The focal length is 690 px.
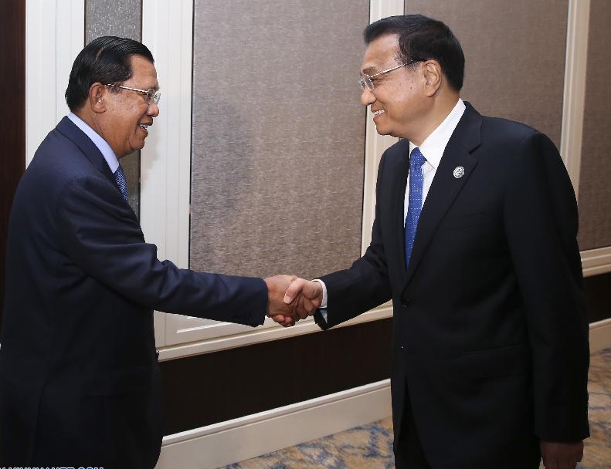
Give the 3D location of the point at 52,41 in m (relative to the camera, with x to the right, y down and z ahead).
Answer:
(-0.89, -0.68, 2.40)

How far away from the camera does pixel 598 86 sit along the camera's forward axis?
4.64 meters

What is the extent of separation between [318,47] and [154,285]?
5.76ft

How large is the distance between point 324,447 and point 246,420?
0.43 metres

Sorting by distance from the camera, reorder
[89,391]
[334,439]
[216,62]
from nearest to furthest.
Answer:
[89,391] < [216,62] < [334,439]

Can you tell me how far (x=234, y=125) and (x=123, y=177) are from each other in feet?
3.61

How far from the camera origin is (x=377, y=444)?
131 inches

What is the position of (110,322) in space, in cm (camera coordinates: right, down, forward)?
(-47, 21, 167)

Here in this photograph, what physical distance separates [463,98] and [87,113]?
2397 millimetres

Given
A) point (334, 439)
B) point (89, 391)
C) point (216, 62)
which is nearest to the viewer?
point (89, 391)

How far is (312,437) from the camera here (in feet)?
11.1

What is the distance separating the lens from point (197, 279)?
1889 mm

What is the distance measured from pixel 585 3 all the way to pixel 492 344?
356 cm

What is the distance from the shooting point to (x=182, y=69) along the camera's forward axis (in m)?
2.73

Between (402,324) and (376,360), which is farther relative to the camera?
(376,360)

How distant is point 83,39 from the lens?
2.47 metres

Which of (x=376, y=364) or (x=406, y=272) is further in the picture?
(x=376, y=364)

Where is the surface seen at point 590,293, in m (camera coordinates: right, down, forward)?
(1.98, 0.41, 4.84)

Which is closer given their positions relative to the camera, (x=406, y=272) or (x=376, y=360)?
(x=406, y=272)

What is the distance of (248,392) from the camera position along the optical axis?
10.4 ft

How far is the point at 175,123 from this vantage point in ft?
9.00

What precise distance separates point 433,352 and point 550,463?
349 millimetres

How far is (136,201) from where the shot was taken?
272 centimetres
